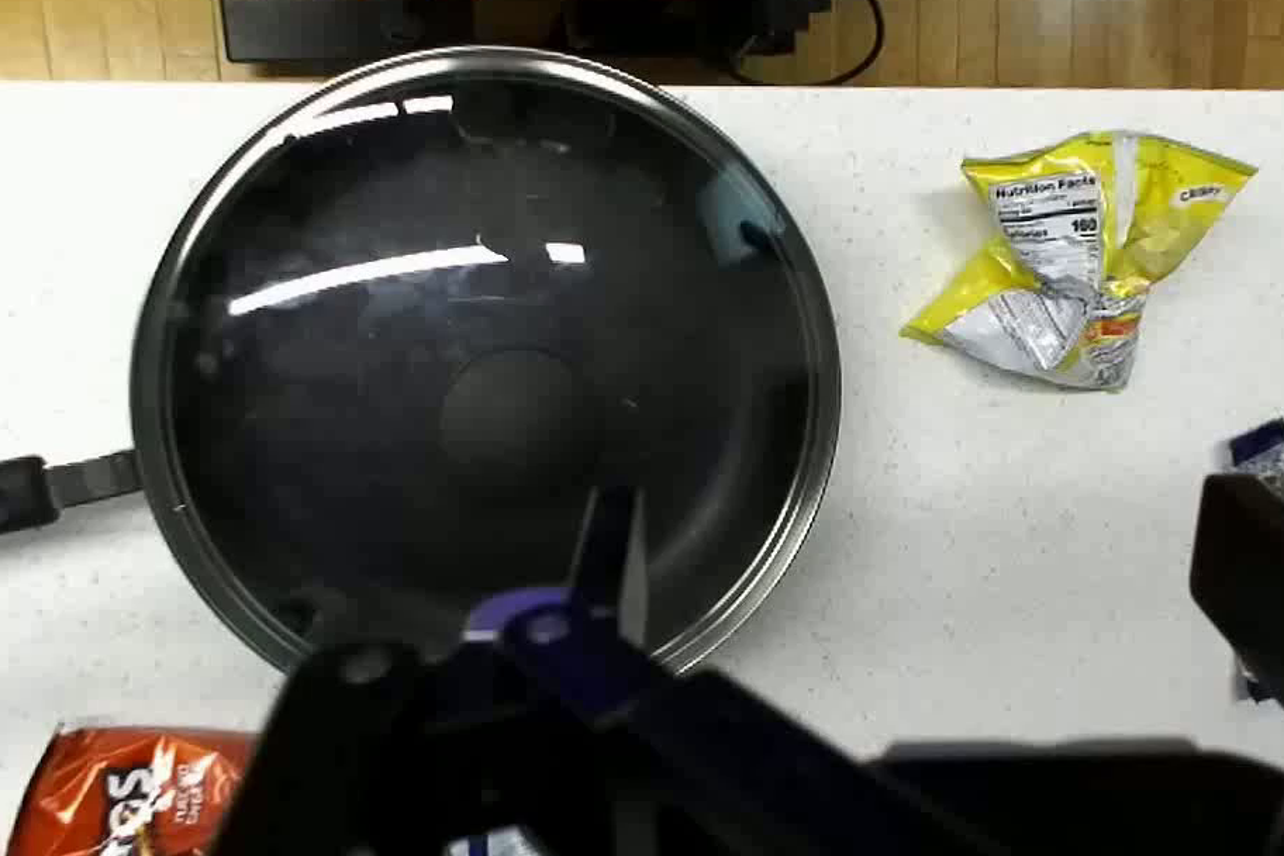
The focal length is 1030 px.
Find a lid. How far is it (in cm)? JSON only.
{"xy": [382, 363], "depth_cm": 45.7}
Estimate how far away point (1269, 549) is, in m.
0.14
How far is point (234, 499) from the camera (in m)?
0.43
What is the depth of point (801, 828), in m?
0.08
